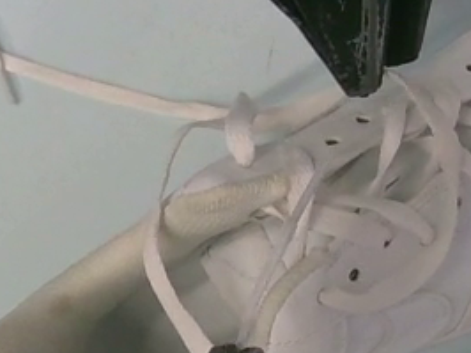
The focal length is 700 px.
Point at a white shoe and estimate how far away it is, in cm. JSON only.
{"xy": [450, 201], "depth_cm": 20.3}
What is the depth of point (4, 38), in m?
0.353
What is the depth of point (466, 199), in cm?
20.4
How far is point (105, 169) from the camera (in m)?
0.332
